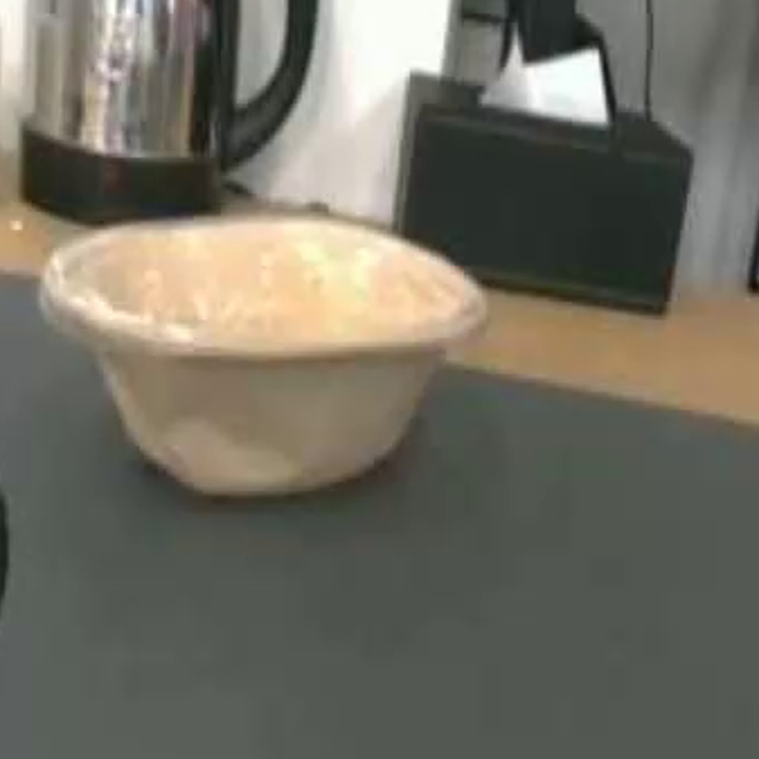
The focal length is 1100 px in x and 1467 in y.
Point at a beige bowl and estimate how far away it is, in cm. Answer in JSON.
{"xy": [262, 343], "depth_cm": 41.1}
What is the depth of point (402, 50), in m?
0.879
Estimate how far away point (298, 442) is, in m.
0.448
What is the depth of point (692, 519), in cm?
52.6
